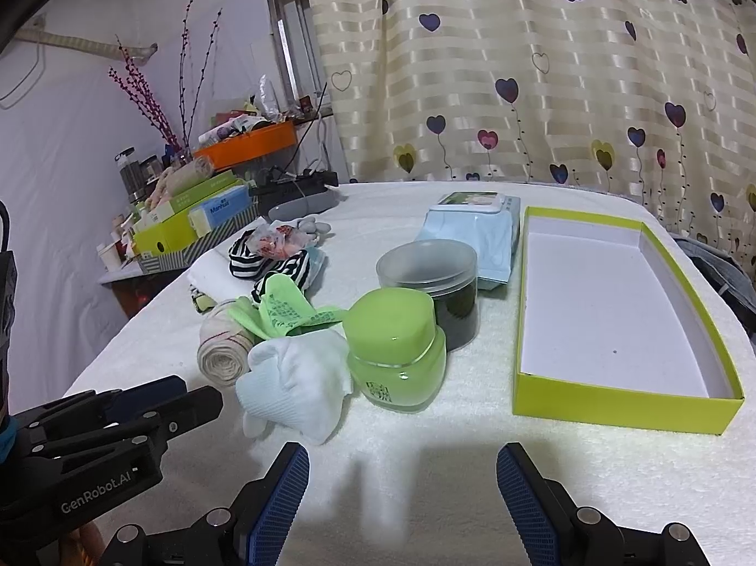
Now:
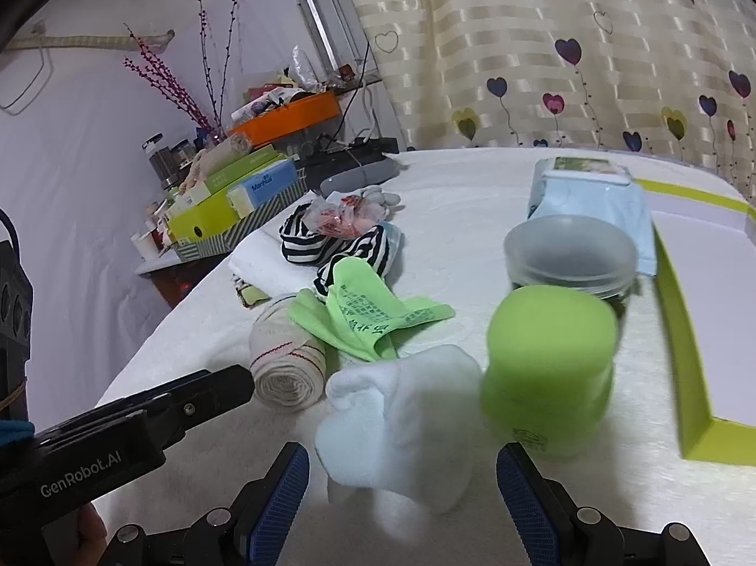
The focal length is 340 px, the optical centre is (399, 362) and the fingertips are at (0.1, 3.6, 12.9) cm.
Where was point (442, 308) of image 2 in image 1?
[341, 312]
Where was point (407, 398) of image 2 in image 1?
[292, 356]
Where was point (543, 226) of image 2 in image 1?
[412, 248]
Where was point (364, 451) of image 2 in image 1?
[265, 392]
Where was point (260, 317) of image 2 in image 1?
[208, 316]
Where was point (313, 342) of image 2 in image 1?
[245, 333]
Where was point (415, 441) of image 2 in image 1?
[297, 384]
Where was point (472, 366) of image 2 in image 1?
[343, 343]
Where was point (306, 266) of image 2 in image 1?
[247, 280]
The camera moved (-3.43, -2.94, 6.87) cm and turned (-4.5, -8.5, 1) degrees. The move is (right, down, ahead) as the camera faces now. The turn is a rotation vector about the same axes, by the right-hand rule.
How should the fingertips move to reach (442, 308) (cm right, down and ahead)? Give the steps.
Match in image 1: (341, 312)
Lens distortion: small
Corrected for the turn = (341, 312) rotated by (4.5, 8.5, -1) degrees = (390, 286)
Shift in x = 390 - 442 = -52 px
Pixels from centre = 390 - 399 = -9 px
Depth = (focal length × move right - pixels from centre × move ahead) / shift = (340 × (-3.43) - (-9) × 6.87) / (-52) = (-1166.2 - (-61.83)) / (-52) = -1104.37 / (-52) = 21.2 cm
Right of the camera = (x - centre x) × depth / focal length = (442 - 399) × 21.2 / 340 = 2.7 cm
Down from the camera = (y - centre y) × depth / focal length = (308 - 362) × 21.2 / 340 = -3.4 cm
Offset = (right, down, depth) - fingertips = (2.7, -3.4, 21.2) - (0.1, 3.6, 12.9) = (2.6, -7.0, 8.3) cm
Is that point where the fingertips would close? no
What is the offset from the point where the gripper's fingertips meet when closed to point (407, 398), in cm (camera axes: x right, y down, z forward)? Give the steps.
Match in image 1: (292, 356)
Lens distortion: small
Corrected for the turn = (292, 356) rotated by (4.5, 8.5, -1) degrees = (345, 331)
Shift in y = 331 - 398 = -67 px
Pixels from centre = 331 - 362 = -31 px
Depth = (focal length × move down - pixels from centre × move ahead) / shift = (340 × (-2.94) - (-31) × 6.87) / (-67) = (-999.6 - (-212.97)) / (-67) = -786.63 / (-67) = 11.7 cm
Right of the camera = (x - centre x) × depth / focal length = (407 - 399) × 11.7 / 340 = 0.3 cm
Down from the camera = (y - centre y) × depth / focal length = (398 - 362) × 11.7 / 340 = 1.2 cm
Offset = (right, down, depth) - fingertips = (0.3, 1.2, 11.7) - (0.1, 3.6, 12.9) = (0.2, -2.4, -1.2) cm
Is that point where the fingertips would close? no
